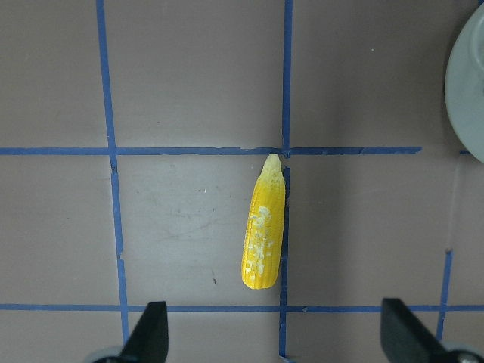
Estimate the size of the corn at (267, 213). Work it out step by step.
Actual span: about 17.7 cm
Opposite edges: (257, 288), (275, 154)
Span in the image = sqrt((275 - 257)^2 + (288 - 154)^2) = 135 px
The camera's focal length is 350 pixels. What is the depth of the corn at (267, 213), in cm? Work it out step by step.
Distance from the camera = focal length * actual span / span in the image = 350 * 17.7 / 135 = 45.9 cm
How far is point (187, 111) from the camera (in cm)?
46.1
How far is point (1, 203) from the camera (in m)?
0.489
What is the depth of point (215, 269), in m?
0.508
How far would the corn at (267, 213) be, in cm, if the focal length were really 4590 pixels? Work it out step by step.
Distance from the camera = focal length * actual span / span in the image = 4590 * 17.7 / 135 = 601.8 cm
